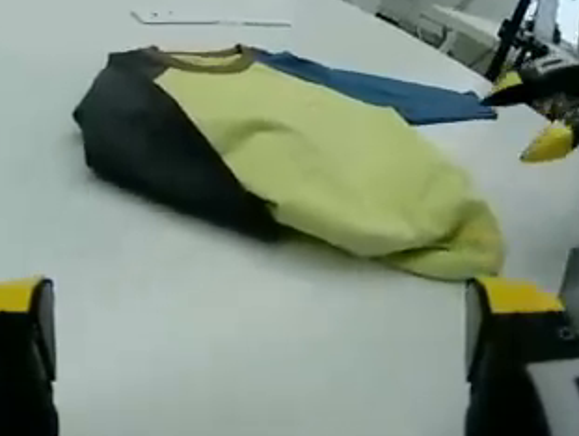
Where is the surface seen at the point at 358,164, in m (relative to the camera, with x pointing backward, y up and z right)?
(-0.311, 0.041, 0.056)

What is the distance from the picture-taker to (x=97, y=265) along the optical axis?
0.20 metres

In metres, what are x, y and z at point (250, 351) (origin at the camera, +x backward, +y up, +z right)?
(-0.195, -0.070, -0.018)

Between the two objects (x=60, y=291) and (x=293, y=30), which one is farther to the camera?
(x=293, y=30)

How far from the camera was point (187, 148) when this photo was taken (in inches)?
9.73

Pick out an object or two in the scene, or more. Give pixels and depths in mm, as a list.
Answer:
- thin pale marking (211, 21): 532 mm

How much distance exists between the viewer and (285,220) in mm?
240

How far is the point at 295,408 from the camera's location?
176 millimetres

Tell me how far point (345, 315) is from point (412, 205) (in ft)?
0.32

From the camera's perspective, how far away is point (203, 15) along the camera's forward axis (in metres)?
0.54

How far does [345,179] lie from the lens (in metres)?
0.28

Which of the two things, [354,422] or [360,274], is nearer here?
[354,422]

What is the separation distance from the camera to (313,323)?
219 mm

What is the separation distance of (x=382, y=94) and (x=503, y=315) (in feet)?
1.52

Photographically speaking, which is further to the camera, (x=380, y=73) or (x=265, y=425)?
(x=380, y=73)

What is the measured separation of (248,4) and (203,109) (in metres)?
0.50

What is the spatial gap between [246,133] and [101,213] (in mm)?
114

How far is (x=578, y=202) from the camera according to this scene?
0.46 m
